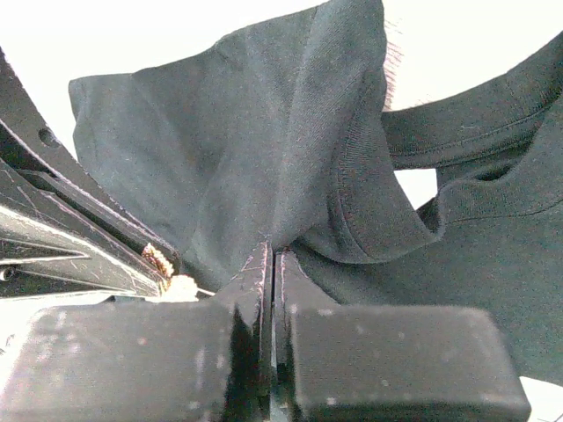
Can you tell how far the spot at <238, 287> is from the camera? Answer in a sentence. The camera is 95 millimeters from the spot at <238, 287>.
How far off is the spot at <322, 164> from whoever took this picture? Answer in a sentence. It's 152 millimeters away.
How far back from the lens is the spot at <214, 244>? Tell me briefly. Estimated at 243 millimeters.
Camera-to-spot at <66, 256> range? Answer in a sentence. I'd say 146 millimeters.
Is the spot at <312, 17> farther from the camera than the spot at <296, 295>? Yes
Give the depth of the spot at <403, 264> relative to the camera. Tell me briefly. Approximately 182 millimeters.
